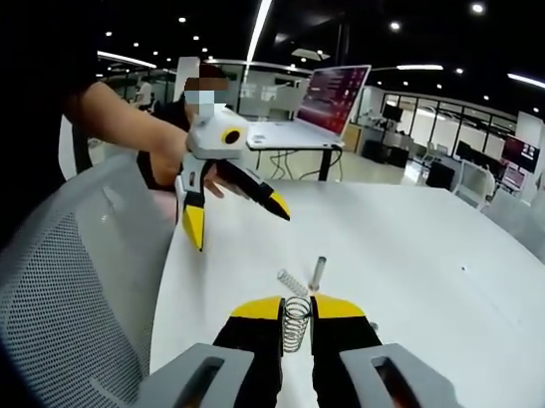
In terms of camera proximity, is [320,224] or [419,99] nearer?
[320,224]

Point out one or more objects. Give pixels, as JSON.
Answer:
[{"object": "held spring", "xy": [295, 321]}]

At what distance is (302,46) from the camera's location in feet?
13.612

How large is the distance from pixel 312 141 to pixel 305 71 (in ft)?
19.068

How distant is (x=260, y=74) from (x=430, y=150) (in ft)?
16.510

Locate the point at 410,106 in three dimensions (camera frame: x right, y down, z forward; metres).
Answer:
(3.877, -2.803, 4.595)

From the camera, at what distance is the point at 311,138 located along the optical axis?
56.6cm

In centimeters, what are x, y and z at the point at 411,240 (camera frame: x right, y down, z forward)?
(33.4, 8.9, 42.4)

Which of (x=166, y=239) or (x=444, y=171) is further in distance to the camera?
(x=444, y=171)

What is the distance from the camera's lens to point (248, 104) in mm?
5398

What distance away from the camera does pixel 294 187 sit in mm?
631

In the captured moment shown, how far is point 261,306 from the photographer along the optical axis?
9.3 centimetres

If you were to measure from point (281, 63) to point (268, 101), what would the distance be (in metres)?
1.205

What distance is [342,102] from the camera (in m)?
0.529

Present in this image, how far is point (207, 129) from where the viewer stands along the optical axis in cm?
24.4

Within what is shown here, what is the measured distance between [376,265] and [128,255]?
40.8cm

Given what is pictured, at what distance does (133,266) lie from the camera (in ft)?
0.787

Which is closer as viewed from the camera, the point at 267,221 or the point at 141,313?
the point at 141,313
